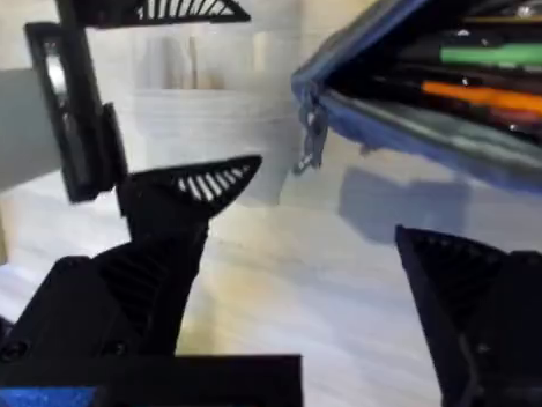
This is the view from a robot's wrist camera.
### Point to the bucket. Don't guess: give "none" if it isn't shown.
none

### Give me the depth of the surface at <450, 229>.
~0.283 m

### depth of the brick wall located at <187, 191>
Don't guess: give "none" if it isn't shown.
none

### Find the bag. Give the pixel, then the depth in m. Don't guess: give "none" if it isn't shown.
<476, 101>, 0.232 m

